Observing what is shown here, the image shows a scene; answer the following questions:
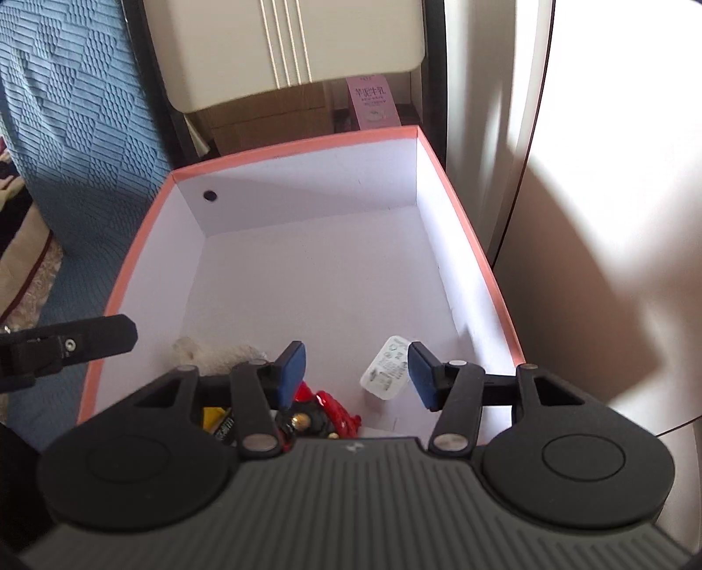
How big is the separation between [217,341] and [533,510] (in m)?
0.33

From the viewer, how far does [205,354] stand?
26.5cm

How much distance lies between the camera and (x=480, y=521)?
0.04 meters

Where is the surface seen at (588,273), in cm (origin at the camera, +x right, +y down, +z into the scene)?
(23.5, 0.5, 27.0)

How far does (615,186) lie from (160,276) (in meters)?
0.44

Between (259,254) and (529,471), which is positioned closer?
(529,471)

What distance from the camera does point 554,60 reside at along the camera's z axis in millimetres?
236

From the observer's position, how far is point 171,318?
0.30 metres

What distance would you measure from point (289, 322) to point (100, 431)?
27.6 centimetres

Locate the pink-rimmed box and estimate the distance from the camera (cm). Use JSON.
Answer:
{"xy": [465, 228], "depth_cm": 22.7}

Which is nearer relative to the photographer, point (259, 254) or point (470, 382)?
point (470, 382)

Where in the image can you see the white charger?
(386, 368)

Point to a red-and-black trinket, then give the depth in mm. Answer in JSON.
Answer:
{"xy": [327, 414], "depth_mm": 186}

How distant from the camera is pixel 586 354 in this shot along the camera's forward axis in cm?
27.6

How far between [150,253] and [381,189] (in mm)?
269

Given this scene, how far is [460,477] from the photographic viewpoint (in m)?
0.05

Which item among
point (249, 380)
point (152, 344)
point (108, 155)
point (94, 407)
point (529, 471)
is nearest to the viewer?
point (529, 471)

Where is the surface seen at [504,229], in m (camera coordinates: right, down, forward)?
(0.230, -0.062, 0.469)

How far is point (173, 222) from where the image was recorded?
1.072ft

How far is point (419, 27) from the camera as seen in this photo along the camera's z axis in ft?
0.86
